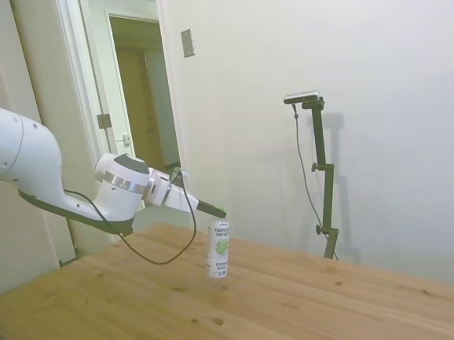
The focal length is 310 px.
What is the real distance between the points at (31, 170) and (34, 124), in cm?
7.6
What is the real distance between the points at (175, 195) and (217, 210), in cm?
15.1
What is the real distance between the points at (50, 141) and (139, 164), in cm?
20.6
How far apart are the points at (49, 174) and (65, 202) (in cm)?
7.5
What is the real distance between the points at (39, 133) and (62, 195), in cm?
12.5
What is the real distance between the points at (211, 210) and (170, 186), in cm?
14.6
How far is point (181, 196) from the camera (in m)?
0.73
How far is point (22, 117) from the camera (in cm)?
50.1
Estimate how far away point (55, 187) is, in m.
0.55
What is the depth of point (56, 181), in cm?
55.1
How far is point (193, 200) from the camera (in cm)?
74.1
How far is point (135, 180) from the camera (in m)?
0.68
